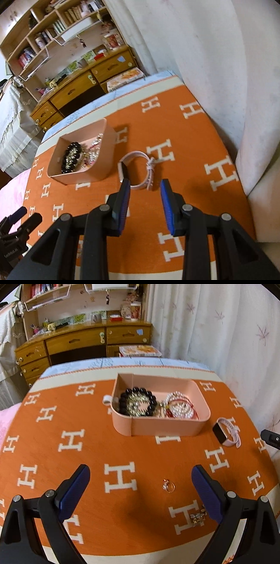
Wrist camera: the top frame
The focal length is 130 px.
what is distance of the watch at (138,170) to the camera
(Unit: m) 0.225 m
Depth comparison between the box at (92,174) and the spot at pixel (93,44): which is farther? the spot at pixel (93,44)
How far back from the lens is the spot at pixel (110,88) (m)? 0.776 m
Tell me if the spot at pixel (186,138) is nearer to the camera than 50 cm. yes
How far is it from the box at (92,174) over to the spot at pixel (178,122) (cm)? 19.3 cm
